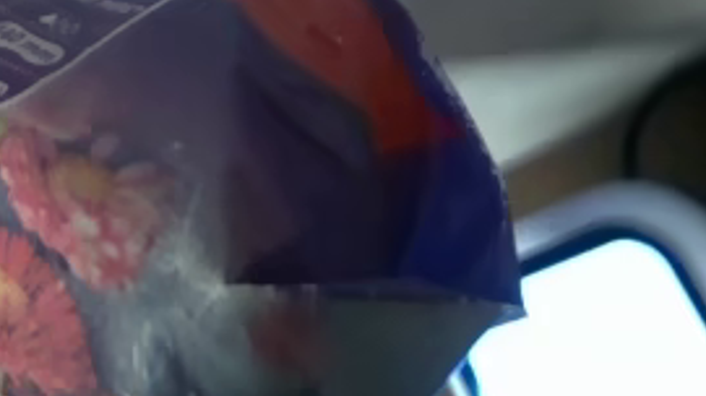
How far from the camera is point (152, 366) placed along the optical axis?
61 mm

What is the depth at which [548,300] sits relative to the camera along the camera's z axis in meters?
0.242

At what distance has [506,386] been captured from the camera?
0.253m

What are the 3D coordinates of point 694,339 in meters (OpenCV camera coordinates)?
(0.077, 0.032, 0.221)

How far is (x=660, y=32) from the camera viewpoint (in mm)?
286

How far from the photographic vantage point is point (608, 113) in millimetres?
330

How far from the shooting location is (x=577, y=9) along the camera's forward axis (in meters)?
0.267

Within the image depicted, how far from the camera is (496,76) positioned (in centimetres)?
29.8

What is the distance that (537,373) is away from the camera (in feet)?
0.806

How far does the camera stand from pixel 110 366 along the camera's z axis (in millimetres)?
62

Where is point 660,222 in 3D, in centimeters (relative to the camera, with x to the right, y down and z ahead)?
(7.1, 0.5, 22.4)
